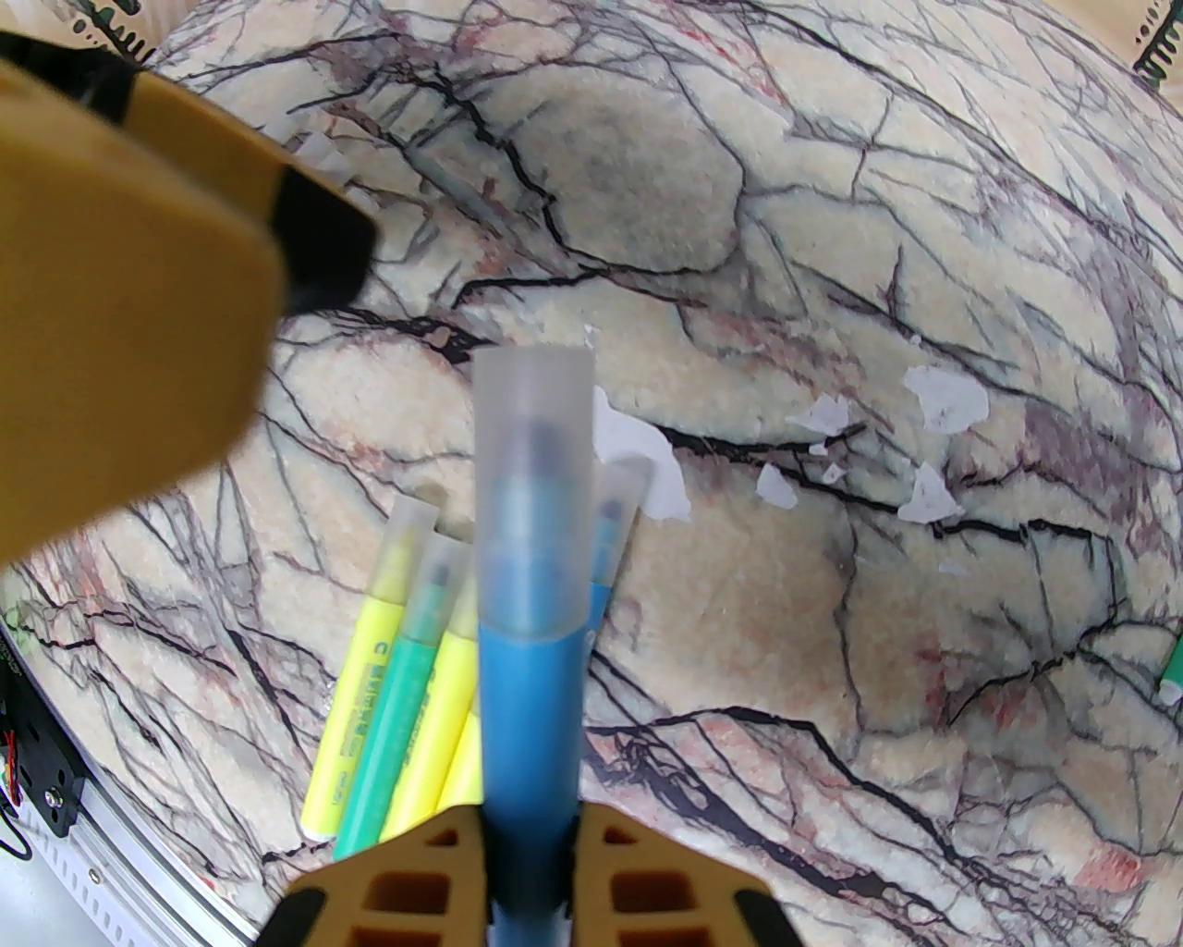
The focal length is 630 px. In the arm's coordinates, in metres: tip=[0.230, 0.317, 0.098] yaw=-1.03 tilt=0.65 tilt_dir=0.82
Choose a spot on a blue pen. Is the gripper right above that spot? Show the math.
Blue pen: pixel (531, 396)
Where the gripper would land: (546, 787)
Gap right in the picture ≈ 0.004 m
Gap up in the picture ≈ 0.055 m
Picture right, in the arm's axes = (cos(yaw), sin(yaw)) = (cos(-1.03), sin(-1.03)) = (0.515, -0.857)
Picture up, in the arm's axes = (-sin(yaw), cos(yaw)) = (0.857, 0.515)
Move = gap right × picture right + gap up × picture up = 0.004 × (0.515, -0.857) + 0.055 × (0.857, 0.515) = (0.049, 0.025) m
Target = tip + move = (0.230, 0.317) + (0.049, 0.025) = (0.279, 0.342) m
Length of the move = √(0.049² + 0.025²) = 0.055 m
Lined up (within 0.02 m)? 0.055 ≥ 0.02, so no
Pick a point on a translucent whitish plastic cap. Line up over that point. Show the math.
Translucent whitish plastic cap: pixel (622, 481)
Where the gripper would land: (546, 787)
Gap right in the picture ≈ 0.005 m
Gap up in the picture ≈ 0.063 m
Picture right, in the arm's axes = (cos(yaw), sin(yaw)) = (cos(-1.03), sin(-1.03)) = (0.515, -0.857)
Picture up, in the arm's axes = (-sin(yaw), cos(yaw)) = (0.857, 0.515)
Move = gap right × picture right + gap up × picture up = 0.005 × (0.515, -0.857) + 0.063 × (0.857, 0.515) = (0.057, 0.028) m
Target = tip + move = (0.230, 0.317) + (0.057, 0.028) = (0.287, 0.345) m
Length of the move = √(0.057² + 0.028²) = 0.064 m
Lined up before moving (within 0.02 m)? 0.064 ≥ 0.02, so no
